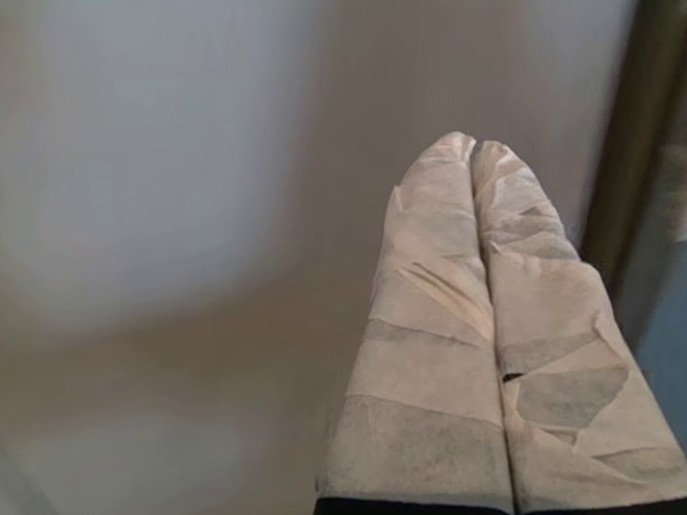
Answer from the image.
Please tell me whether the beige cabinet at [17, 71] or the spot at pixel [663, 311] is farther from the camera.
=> the spot at pixel [663, 311]
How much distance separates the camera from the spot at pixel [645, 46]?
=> 0.555 m
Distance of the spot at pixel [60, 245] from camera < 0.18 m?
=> no
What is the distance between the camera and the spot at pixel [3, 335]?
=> 0.457 m
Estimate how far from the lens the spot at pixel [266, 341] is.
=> 0.578 m
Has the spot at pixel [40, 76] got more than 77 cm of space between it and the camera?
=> no
